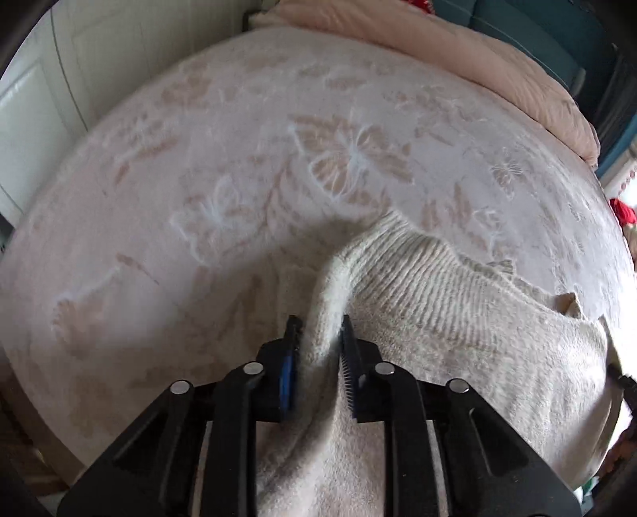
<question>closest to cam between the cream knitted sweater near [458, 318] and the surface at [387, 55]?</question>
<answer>The cream knitted sweater near [458, 318]</answer>
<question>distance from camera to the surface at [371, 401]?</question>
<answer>~6.8 centimetres</answer>
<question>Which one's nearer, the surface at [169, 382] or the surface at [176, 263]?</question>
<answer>The surface at [169, 382]</answer>
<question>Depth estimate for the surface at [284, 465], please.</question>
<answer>~7.8 centimetres</answer>
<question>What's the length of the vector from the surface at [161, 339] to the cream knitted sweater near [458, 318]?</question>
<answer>~19.1 centimetres</answer>
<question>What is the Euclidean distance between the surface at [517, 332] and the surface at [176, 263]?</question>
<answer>~26.6 centimetres</answer>
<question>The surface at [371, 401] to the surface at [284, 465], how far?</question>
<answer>~5.6 centimetres</answer>
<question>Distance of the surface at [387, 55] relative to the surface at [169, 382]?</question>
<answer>~73.5 centimetres</answer>
